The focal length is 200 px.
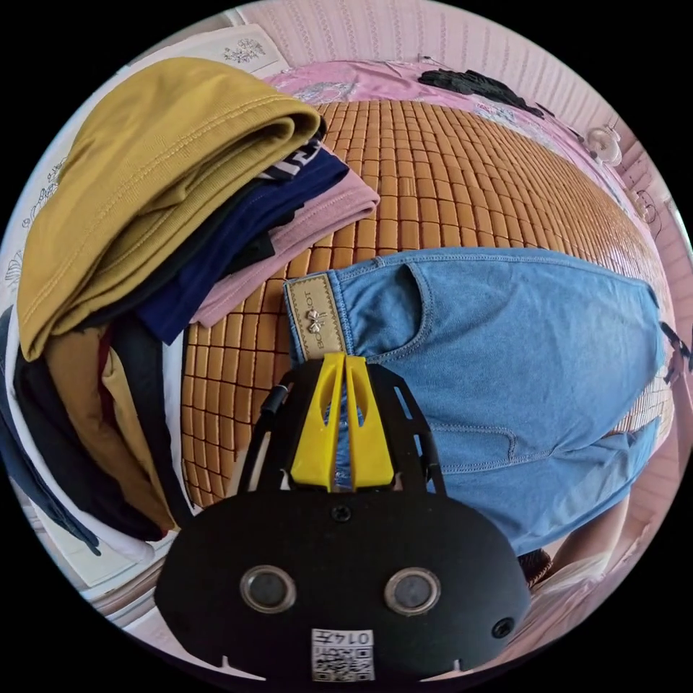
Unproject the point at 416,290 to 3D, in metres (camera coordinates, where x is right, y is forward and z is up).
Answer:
(0.072, 0.204, 0.067)

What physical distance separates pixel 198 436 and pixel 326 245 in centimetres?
32.4

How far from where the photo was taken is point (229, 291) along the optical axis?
0.708ft

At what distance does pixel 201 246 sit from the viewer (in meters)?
0.124

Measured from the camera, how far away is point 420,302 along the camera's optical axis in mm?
202

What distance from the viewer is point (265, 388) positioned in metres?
0.228

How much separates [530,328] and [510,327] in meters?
0.034

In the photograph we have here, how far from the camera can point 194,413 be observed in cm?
23.9

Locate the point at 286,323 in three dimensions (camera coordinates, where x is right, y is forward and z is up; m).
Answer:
(-0.073, 0.230, 0.035)

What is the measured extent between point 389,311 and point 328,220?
0.121 m

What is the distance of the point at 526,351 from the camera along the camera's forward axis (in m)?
0.182

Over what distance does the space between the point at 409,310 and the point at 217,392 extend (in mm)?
261

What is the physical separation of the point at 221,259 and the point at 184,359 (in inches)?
7.73

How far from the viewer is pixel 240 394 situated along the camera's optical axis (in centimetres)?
23.2

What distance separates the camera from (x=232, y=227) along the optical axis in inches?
5.10

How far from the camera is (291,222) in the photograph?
0.614 feet

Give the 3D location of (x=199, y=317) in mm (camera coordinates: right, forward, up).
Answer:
(-189, 215, 46)

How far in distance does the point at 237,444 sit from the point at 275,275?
22.4 centimetres
